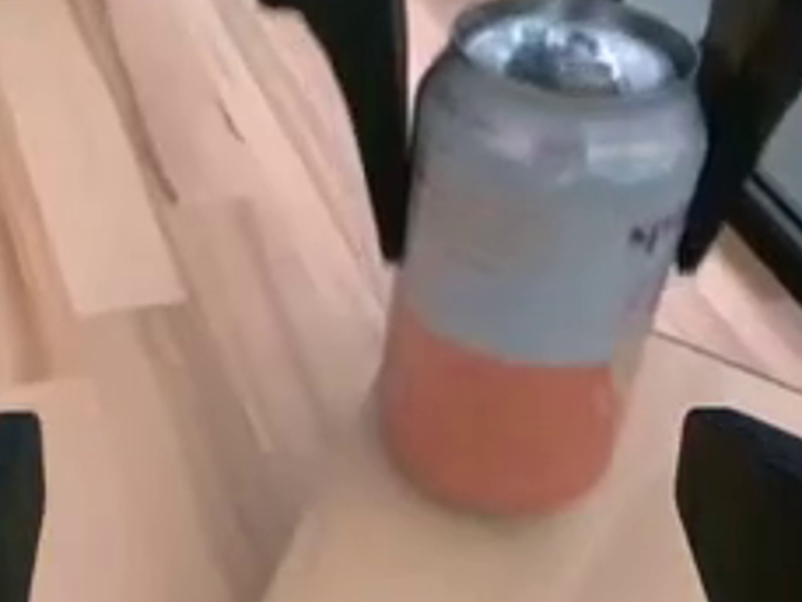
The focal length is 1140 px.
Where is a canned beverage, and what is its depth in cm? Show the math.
Location: (537, 250)
Edge pixels: (410, 214), (661, 289)
Size in the image = sqrt((661 - 410)^2 + (289 - 214)^2) = 262 px
Actual size: about 6.1 cm
Distance = focal length * actual size / size in the image = 1140 * 6.1 / 262 = 26.5 cm
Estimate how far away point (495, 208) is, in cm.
24.4
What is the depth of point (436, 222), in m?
0.259
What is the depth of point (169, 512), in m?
0.347
